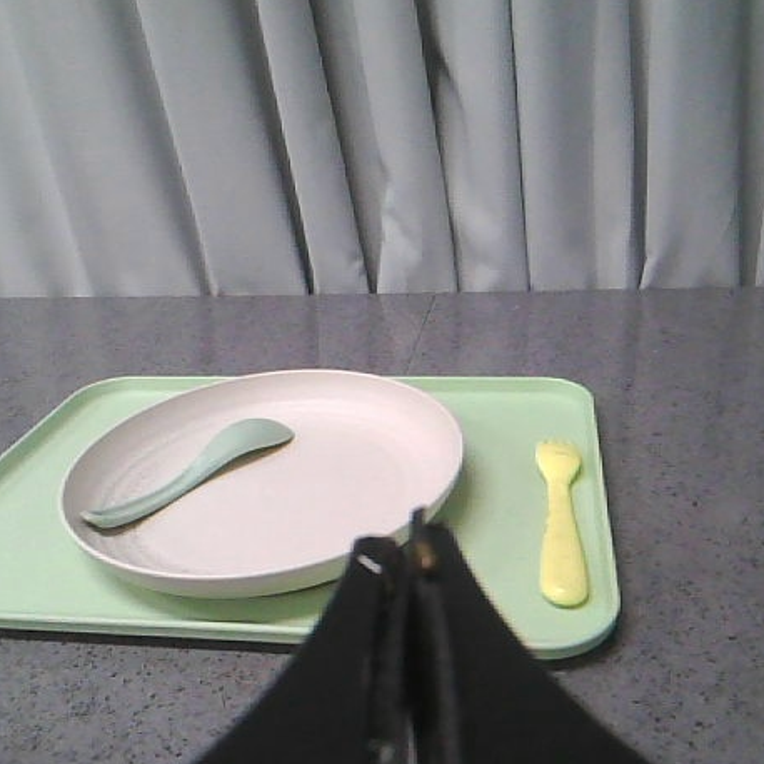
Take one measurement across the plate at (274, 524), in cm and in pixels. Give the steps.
Actual size ≈ 21.6 cm
Opposite edges: (62, 517), (460, 451)
Apparent size = √((460 - 62)² + (517 - 451)²) = 403 px
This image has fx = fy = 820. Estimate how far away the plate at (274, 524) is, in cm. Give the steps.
Depth = focal length · actual size / apparent size = 820 · 21.6 / 403 = 44.0 cm
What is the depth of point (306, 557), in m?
0.425
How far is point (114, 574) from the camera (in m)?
0.428
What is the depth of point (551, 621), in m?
0.373
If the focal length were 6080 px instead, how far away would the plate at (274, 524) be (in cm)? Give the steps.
Depth = focal length · actual size / apparent size = 6080 · 21.6 / 403 = 325.9 cm
